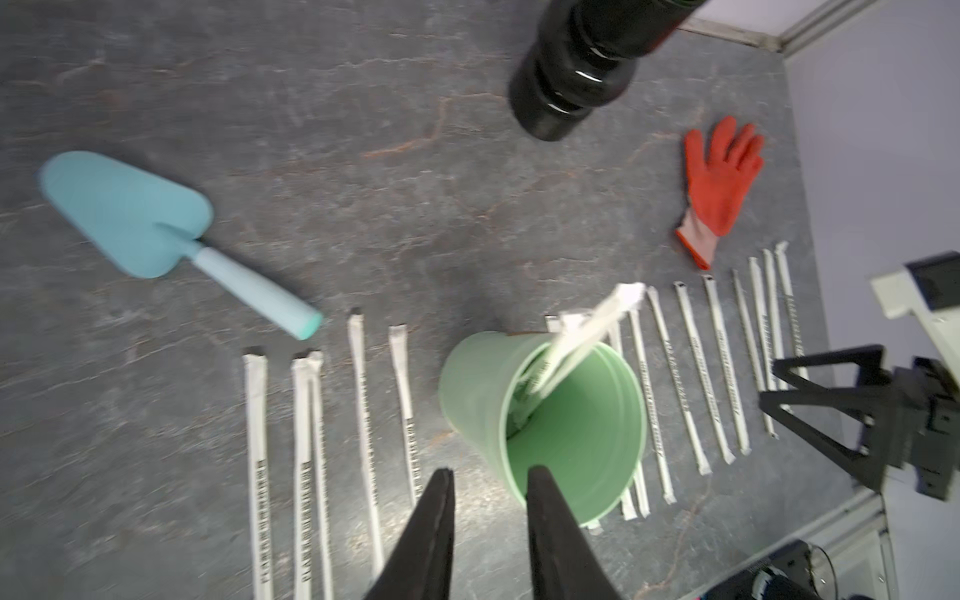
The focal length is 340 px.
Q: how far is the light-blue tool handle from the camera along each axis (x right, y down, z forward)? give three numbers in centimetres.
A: [-17.5, -0.1, 26.5]
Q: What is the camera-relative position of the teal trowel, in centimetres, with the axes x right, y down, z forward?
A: [-26.3, -5.6, 25.8]
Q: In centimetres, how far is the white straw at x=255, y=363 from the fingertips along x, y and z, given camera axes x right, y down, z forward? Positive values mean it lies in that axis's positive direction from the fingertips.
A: [-19.1, 0.2, 18.5]
